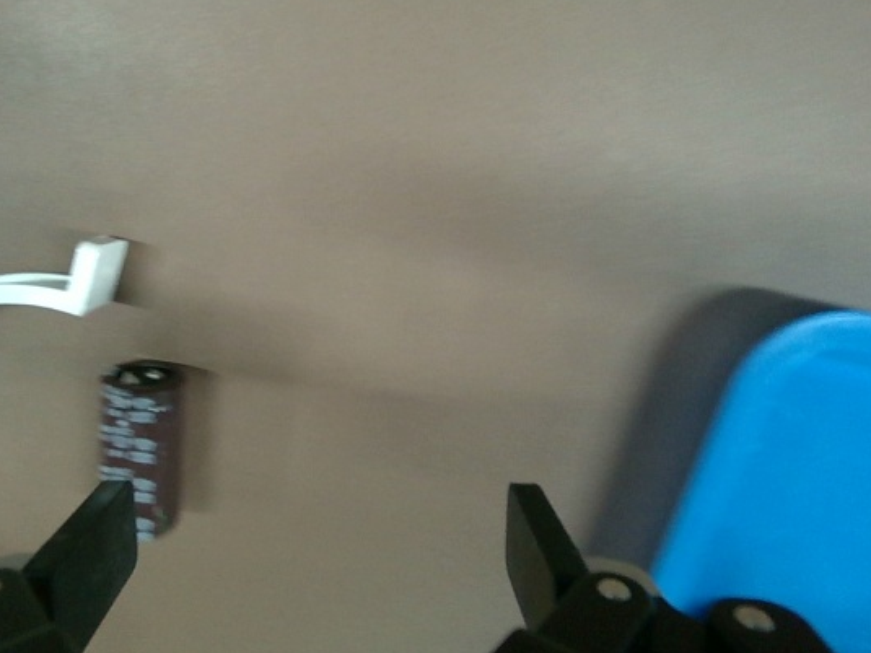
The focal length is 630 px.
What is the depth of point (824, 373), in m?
0.247
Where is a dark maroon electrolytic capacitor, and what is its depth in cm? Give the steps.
Position in the image: (140, 443)
Edges: (101, 449), (180, 451)
Apparent size = √((180 - 101)² + (451 - 449)²) = 79 px
Real size ≈ 2.8 cm
Distance from the camera = focal length · real size / apparent size = 630 · 2.8 / 79 = 22.3 cm
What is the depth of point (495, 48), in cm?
22.0
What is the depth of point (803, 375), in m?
0.247
